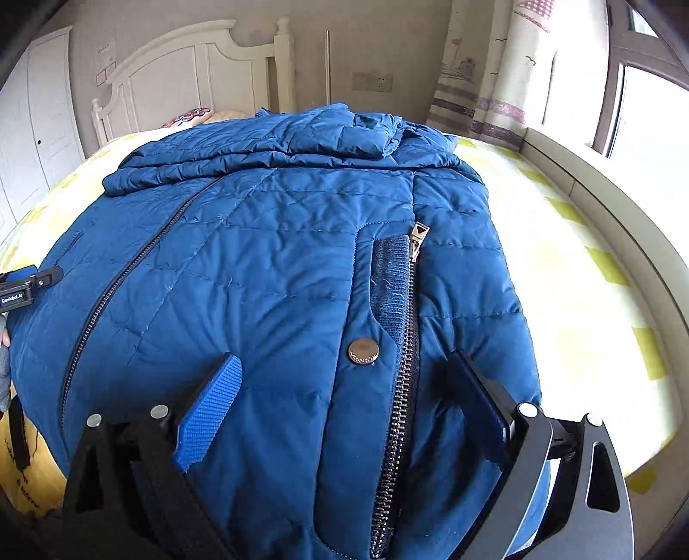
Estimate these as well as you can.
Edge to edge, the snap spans 13 mm.
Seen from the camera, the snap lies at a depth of 108 mm.
